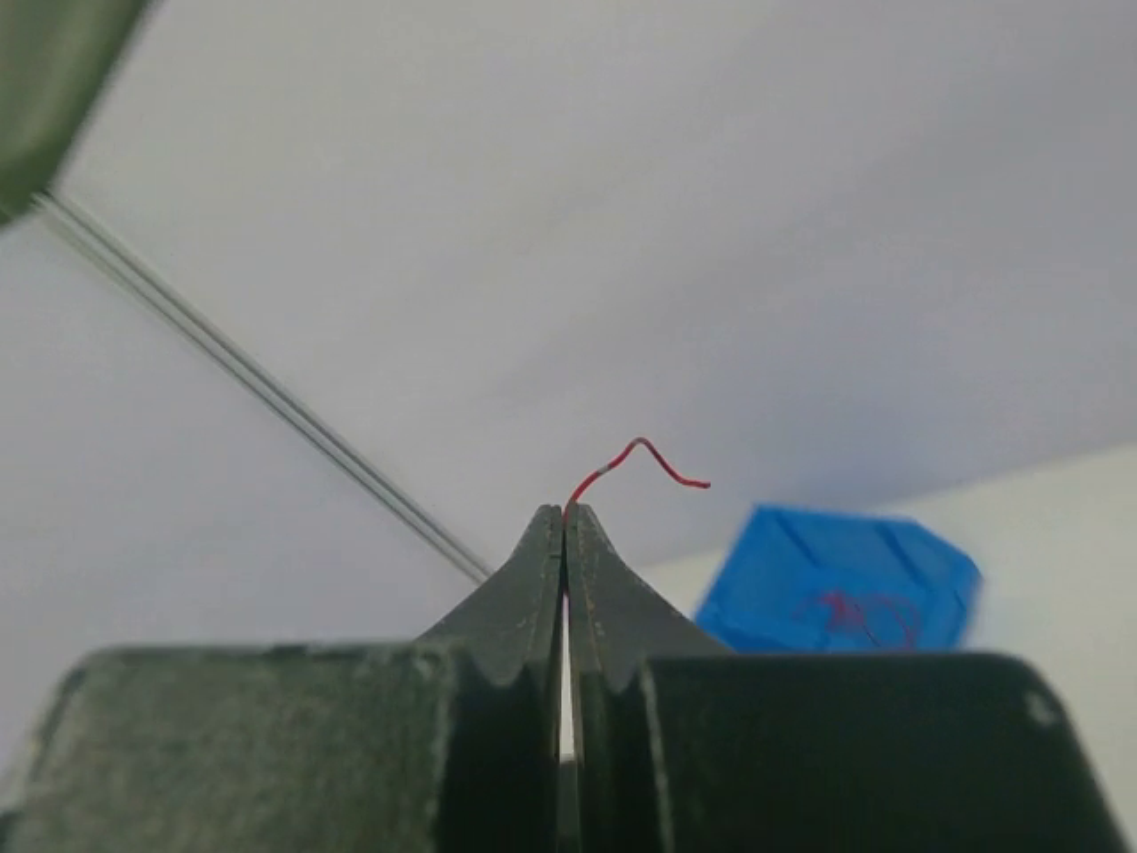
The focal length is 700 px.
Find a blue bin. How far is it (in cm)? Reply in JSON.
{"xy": [811, 581], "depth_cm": 85.6}
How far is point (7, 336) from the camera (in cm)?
81.5
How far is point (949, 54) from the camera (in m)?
0.533
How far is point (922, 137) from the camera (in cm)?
57.7
